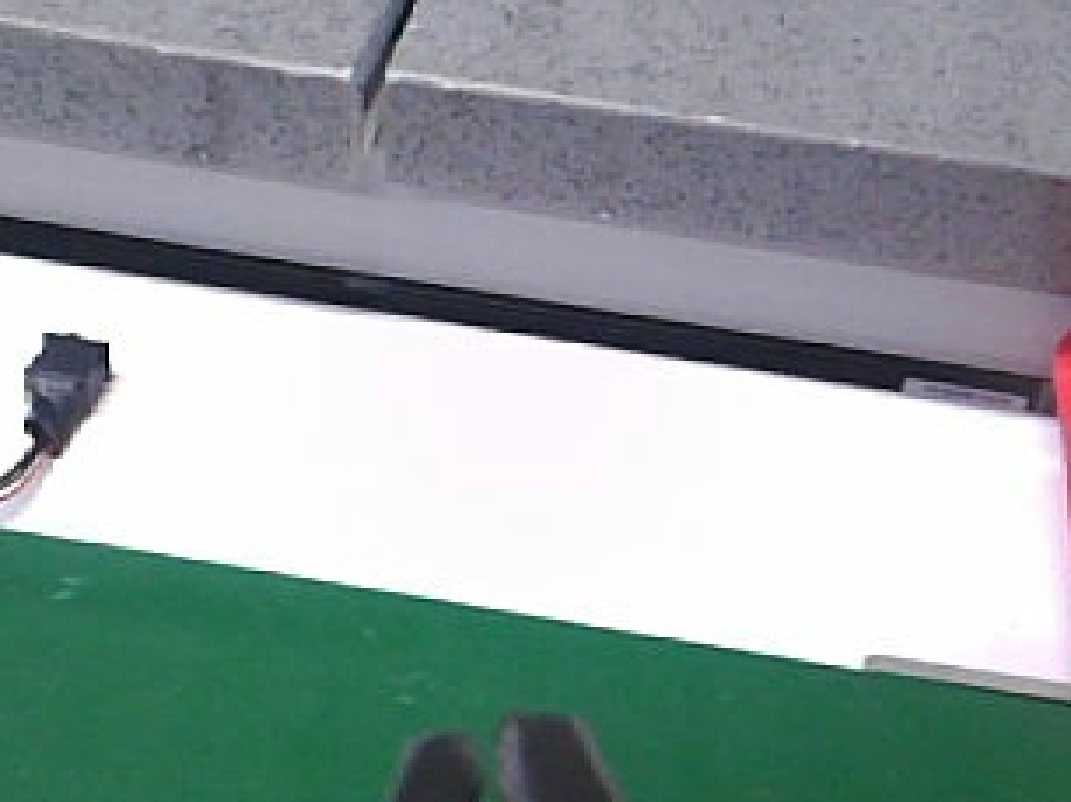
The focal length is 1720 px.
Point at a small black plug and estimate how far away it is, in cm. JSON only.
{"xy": [64, 379], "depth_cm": 51.3}
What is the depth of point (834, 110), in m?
0.489
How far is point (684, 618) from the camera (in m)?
0.473
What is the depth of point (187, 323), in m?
0.552
